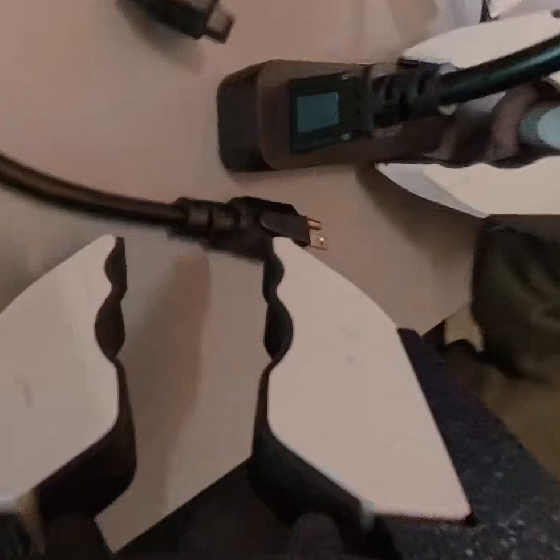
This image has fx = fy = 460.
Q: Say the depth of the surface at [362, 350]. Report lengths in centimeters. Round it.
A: Approx. 9 centimeters.
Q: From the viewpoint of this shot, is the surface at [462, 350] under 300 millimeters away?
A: No.
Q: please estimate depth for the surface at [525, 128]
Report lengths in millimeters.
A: Approx. 252 millimeters.
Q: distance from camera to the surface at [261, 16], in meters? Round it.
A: Approx. 0.18 meters.
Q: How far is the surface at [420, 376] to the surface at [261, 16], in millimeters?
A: Approx. 157 millimeters.
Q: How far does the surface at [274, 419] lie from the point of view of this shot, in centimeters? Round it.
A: Approx. 7 centimeters.
